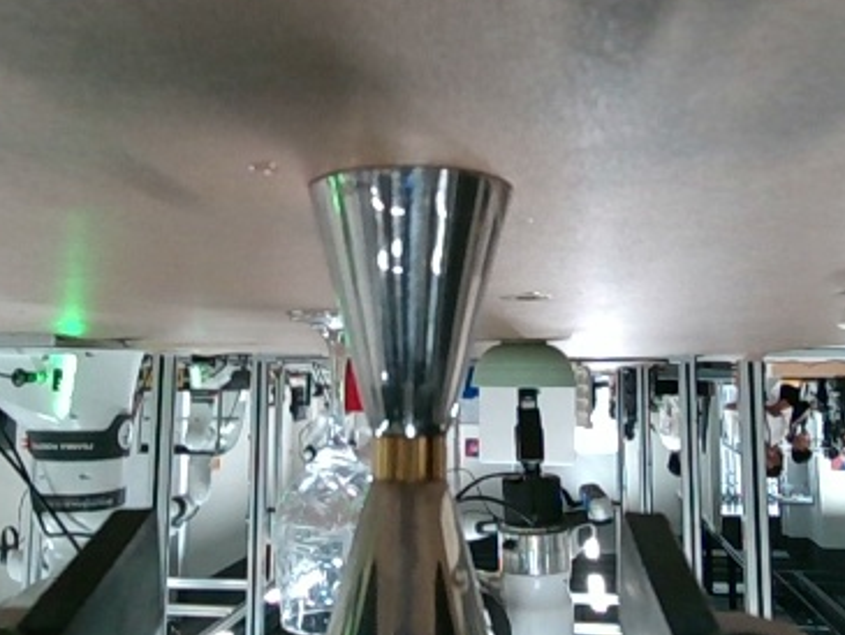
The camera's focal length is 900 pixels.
Q: Find the steel jigger and give the pixel.
A: (408, 367)
